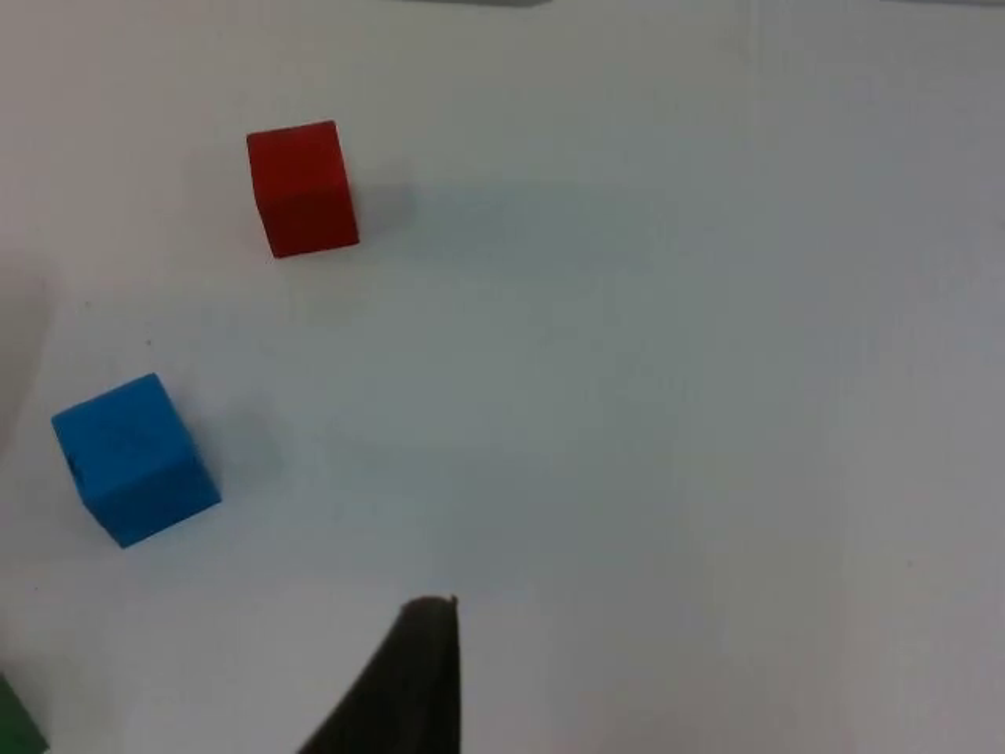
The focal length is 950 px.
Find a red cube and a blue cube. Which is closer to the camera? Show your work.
Red cube: at (302, 189), depth ~ 49.5 cm
Blue cube: at (134, 461), depth ~ 41.1 cm
Comparison: 41.1 < 49.5
Closer to the camera: blue cube
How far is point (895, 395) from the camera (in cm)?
47.9
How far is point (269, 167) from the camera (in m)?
0.497
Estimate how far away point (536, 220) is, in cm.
54.2
